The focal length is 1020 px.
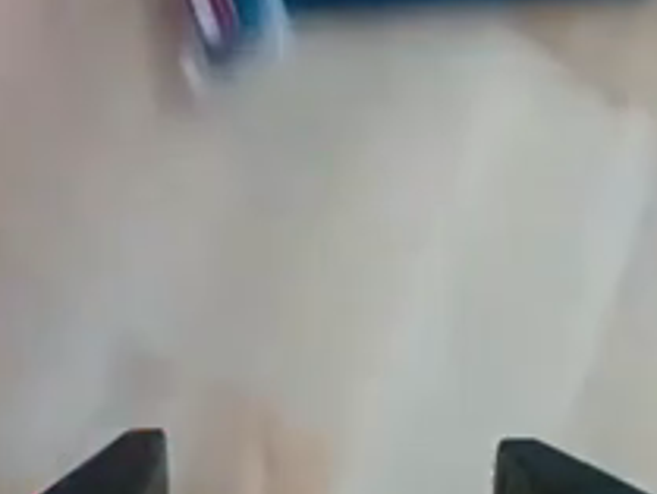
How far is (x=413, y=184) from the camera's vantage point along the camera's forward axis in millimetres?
201

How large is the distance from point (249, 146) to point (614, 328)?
83mm

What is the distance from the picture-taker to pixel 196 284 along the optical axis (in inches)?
7.10

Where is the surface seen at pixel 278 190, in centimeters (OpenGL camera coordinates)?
(-1.0, 1.0, -19.0)

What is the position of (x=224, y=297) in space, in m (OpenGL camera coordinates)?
(-0.019, -0.009, -0.182)

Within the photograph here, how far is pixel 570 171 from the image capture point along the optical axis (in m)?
0.216

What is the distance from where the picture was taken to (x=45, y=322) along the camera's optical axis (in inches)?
6.65

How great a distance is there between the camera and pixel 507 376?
0.655 ft

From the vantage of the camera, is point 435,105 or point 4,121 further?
point 435,105

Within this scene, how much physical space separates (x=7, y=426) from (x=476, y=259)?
0.311 feet

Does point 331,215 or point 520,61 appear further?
point 520,61

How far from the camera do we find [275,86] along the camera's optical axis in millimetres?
195

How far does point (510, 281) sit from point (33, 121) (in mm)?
96

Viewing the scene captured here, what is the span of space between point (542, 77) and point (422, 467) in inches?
3.39

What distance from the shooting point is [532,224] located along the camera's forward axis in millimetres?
210

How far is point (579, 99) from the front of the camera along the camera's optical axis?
221 mm

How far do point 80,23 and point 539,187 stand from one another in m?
0.096

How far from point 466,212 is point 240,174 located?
47 millimetres

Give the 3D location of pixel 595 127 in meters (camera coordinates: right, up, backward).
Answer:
(0.056, 0.025, -0.221)

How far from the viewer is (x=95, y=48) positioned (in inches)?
7.23
